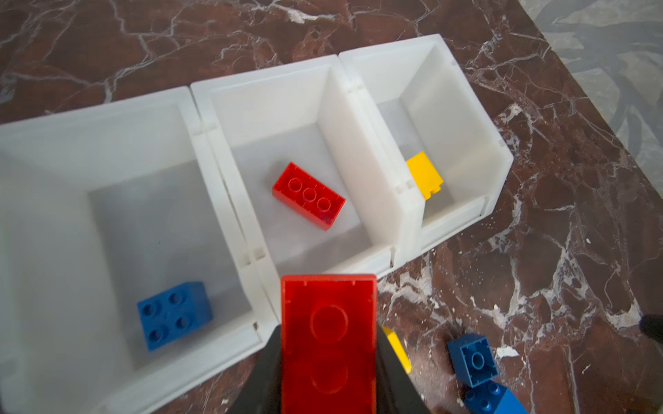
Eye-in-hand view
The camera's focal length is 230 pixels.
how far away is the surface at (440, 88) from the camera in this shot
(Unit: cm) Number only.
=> 24.8
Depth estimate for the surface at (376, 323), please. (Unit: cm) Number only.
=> 7.8
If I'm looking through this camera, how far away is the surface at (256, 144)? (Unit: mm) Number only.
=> 246
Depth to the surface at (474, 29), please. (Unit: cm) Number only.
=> 38.7
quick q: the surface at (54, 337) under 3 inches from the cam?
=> no
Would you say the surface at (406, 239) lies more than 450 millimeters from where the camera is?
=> no
